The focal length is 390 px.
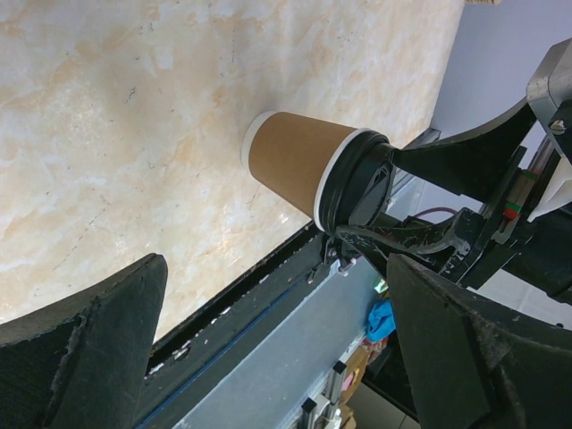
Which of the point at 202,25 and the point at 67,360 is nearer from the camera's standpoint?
the point at 67,360

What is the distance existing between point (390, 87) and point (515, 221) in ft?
1.215

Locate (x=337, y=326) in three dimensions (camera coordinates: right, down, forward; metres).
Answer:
(0.107, 0.234, 0.808)

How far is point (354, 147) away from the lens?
0.276 m

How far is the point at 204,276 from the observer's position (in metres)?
0.371

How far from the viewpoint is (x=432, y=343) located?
0.350ft

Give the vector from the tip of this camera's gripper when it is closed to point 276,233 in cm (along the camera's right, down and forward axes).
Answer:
(-0.7, 0.3, 29.8)

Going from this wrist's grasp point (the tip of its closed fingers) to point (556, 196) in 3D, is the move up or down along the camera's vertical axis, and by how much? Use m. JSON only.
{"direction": "up", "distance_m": 0.028}

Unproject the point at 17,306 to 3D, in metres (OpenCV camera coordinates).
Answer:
(-0.165, 0.056, 0.230)

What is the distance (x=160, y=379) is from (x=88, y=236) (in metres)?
0.205

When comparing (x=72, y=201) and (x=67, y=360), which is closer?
(x=67, y=360)

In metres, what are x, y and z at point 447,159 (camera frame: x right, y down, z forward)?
(0.119, -0.041, 0.289)

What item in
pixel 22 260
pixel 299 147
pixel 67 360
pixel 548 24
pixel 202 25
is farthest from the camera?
pixel 548 24

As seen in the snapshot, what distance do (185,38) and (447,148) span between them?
195 mm

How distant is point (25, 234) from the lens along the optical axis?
21.5 cm

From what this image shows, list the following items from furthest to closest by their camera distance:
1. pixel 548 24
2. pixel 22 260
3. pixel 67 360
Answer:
pixel 548 24 → pixel 22 260 → pixel 67 360

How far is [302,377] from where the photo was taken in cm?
76.9

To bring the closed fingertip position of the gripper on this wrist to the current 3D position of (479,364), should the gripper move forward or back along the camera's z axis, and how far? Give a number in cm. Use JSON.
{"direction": "back", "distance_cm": 6.7}

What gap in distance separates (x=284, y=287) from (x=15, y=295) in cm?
34.2

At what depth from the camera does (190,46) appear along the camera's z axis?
9.79 inches

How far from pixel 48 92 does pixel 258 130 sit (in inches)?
6.44

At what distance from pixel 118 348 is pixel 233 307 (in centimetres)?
34.4

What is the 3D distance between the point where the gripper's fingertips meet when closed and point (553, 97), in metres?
0.133

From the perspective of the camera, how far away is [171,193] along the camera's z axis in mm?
290

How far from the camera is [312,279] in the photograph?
574 millimetres

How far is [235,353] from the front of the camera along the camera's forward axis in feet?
1.597

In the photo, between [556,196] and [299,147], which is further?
[299,147]
